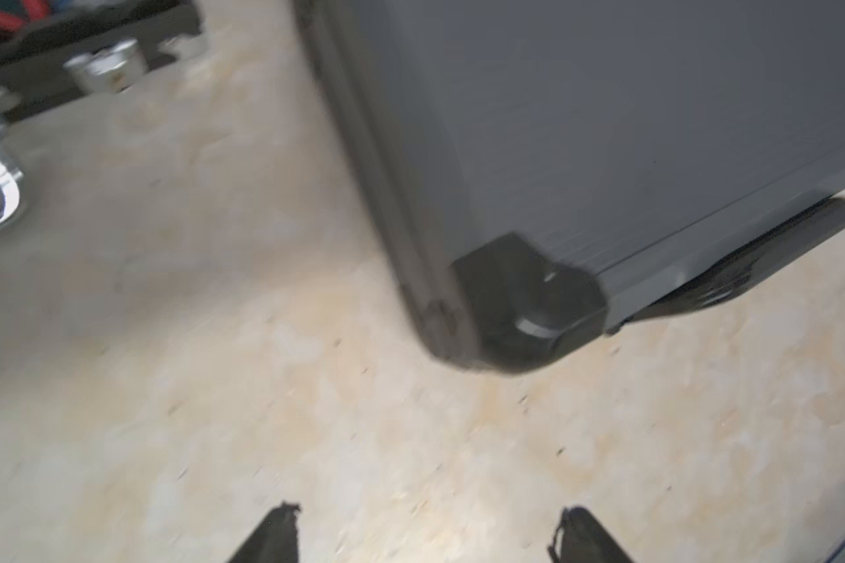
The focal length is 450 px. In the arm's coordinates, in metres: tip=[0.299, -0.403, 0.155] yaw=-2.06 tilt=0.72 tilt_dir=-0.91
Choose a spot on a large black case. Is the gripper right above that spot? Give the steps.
Large black case: at (624, 55)
Spot straight below the gripper: (316, 412)
Error right in the image ≈ 0.106 m
Error up in the image ≈ 0.141 m
Image right, in the arm's axes = (cos(yaw), sin(yaw)) = (cos(-2.06), sin(-2.06)) = (-0.470, -0.883)
Image up, in the arm's axes = (-sin(yaw), cos(yaw)) = (0.883, -0.470)
Move = error right * image right + error up * image up = 0.106 * (-0.470, -0.883) + 0.141 * (0.883, -0.470) = (0.075, -0.160) m
Target = tip + move = (0.299, -0.403) + (0.075, -0.160) = (0.374, -0.563) m
Distance to move = sqrt(0.075^2 + (-0.160)^2) = 0.177 m
Lined up (within 0.02 m)? 0.177 >= 0.02, so no
